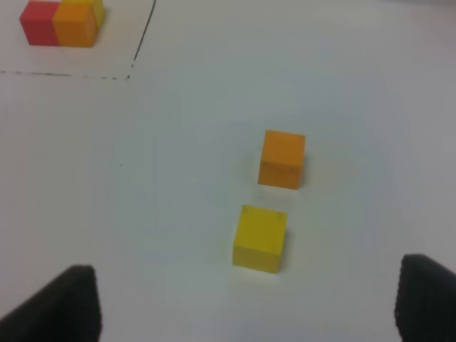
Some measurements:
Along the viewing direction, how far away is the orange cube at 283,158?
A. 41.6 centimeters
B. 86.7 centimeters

A

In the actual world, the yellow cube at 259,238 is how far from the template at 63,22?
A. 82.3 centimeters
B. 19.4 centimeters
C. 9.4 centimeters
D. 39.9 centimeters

D

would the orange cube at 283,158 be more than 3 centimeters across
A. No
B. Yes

B

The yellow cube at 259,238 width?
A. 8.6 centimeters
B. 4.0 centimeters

B

